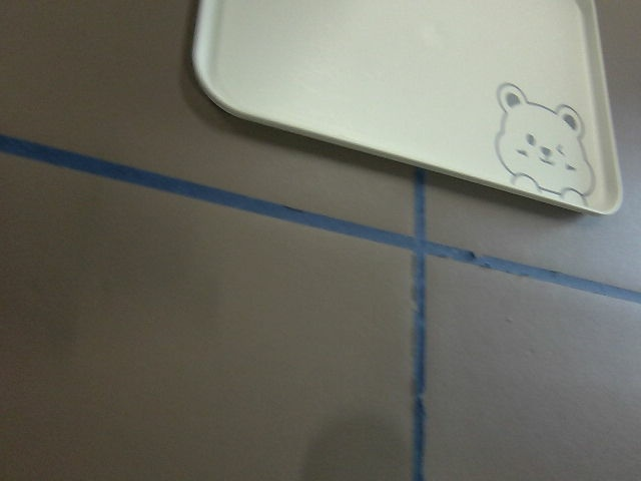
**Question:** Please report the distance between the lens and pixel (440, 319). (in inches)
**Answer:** 13.1 in

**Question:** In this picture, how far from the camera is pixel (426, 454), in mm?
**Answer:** 304 mm

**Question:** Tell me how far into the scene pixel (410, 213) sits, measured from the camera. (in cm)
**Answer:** 34.5 cm

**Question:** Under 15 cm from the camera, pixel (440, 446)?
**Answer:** No

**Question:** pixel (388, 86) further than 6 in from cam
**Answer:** Yes

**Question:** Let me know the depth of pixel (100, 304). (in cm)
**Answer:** 25.4 cm

